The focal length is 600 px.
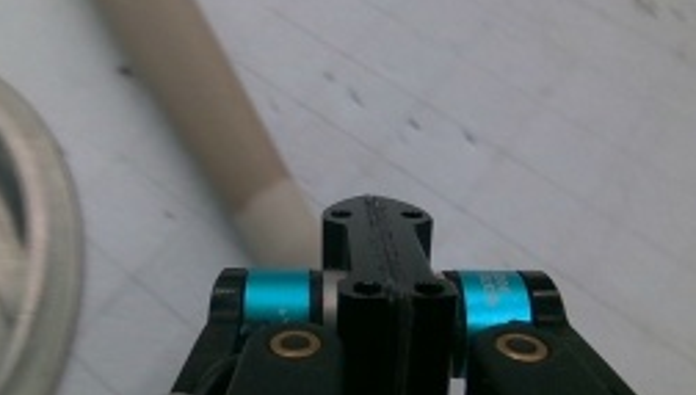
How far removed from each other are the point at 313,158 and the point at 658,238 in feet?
0.271

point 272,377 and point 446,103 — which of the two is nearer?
point 272,377

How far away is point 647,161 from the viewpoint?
0.153 m

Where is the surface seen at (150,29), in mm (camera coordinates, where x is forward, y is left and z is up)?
(152, 51, 43)

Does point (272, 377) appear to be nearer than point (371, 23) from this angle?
Yes

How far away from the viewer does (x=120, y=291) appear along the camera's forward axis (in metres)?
0.126

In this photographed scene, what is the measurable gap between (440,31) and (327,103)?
0.040 meters

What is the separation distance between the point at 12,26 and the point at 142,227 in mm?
73

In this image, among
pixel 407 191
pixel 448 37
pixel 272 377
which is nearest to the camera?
pixel 272 377

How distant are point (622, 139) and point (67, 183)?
136 mm

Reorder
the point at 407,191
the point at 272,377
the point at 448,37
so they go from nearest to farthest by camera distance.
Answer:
the point at 272,377 → the point at 407,191 → the point at 448,37

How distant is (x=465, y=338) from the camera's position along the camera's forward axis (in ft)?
0.244

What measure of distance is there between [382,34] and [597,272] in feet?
0.268

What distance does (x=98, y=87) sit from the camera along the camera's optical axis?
0.150 metres

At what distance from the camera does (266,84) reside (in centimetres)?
15.4

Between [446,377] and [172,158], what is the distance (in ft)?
0.306

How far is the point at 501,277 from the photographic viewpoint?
0.079m

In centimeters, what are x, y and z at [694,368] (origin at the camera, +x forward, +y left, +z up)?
(12.8, -7.3, -3.6)

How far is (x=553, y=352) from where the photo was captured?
66 millimetres

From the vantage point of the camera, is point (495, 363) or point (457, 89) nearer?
point (495, 363)

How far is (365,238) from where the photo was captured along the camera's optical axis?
0.084 metres

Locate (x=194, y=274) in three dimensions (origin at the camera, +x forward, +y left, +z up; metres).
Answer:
(0.129, 0.034, -0.017)

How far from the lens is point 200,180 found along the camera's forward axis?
0.459ft
